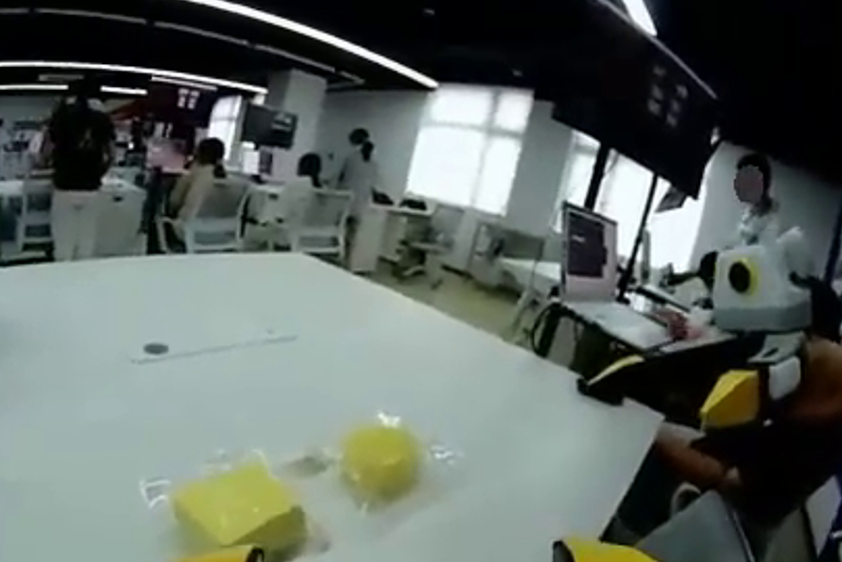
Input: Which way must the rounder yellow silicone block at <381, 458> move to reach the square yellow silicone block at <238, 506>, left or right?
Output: left
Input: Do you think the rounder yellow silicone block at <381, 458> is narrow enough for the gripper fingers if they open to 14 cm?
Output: Yes
